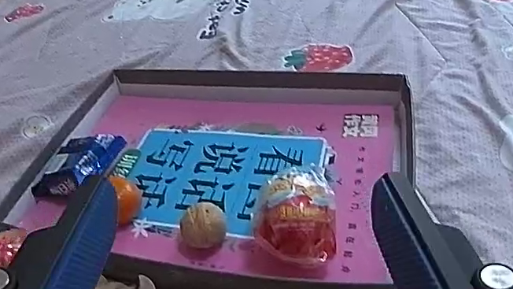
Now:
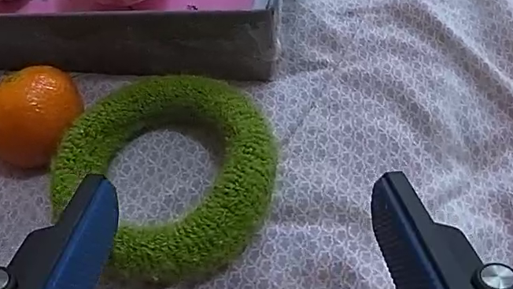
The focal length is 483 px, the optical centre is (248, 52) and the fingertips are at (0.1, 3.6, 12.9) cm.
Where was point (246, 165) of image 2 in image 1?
out of view
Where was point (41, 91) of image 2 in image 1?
out of view
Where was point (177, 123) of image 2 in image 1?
out of view
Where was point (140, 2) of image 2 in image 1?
[313, 268]
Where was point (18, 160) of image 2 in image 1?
out of view
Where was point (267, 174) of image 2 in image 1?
out of view
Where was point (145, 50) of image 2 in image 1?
out of view
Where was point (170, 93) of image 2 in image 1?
out of view
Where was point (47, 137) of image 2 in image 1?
out of view
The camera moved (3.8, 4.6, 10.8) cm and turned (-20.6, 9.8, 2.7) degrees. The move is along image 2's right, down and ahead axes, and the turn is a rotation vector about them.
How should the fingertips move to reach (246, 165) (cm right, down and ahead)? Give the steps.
Same point in image 1: out of view, so can't triangulate
Depth by eye ≈ 14.1 cm
Right of the camera = (x - centre x) · depth / focal length = (246 - 248) · 14.1 / 483 = -0.1 cm
Down from the camera = (y - centre y) · depth / focal length = (165 - 52) · 14.1 / 483 = 3.3 cm
Offset = (right, down, depth) - fingertips = (-0.1, 3.3, 14.1) - (0.1, 3.6, 12.9) = (-0.2, -0.3, 1.2) cm
If I closed now, would that point be between the fingertips? maybe
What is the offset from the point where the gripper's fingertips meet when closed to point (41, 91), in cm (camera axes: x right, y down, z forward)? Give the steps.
Same point in image 1: out of view, so can't triangulate
Depth by eye ≈ 15.9 cm
Right of the camera ≈ -7.3 cm
Down from the camera ≈ 1.4 cm
Offset = (right, down, depth) - fingertips = (-7.3, 1.4, 15.9) - (0.1, 3.6, 12.9) = (-7.4, -2.2, 3.0) cm
If I closed now, would that point be between the fingertips? no
